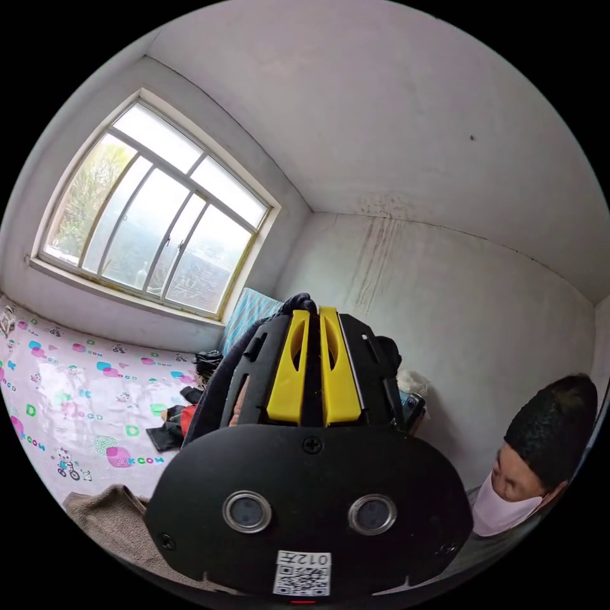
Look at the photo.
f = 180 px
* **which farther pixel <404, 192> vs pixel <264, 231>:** pixel <264, 231>
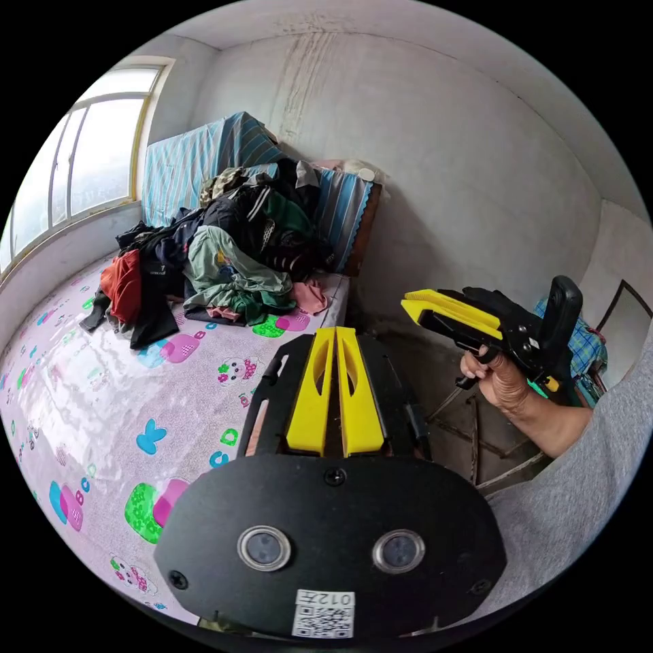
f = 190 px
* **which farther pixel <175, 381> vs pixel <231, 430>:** pixel <175, 381>
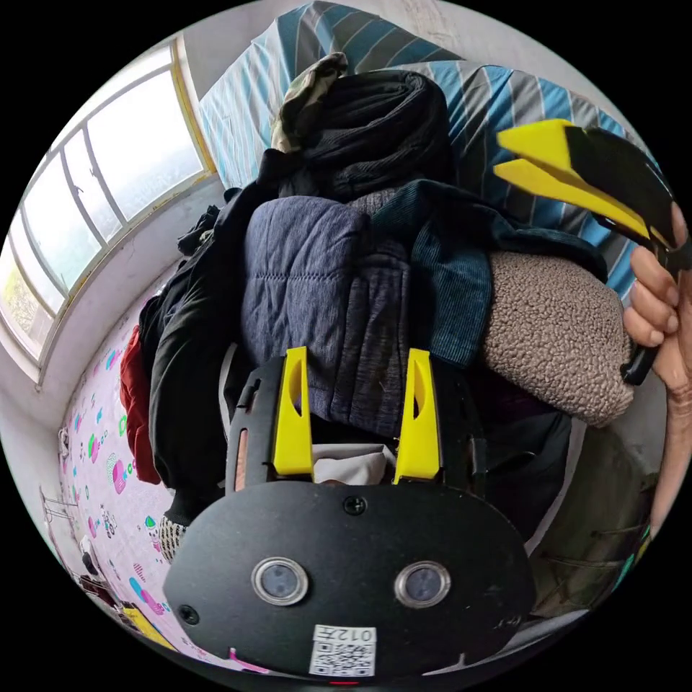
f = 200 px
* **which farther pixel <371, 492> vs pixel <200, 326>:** pixel <200, 326>
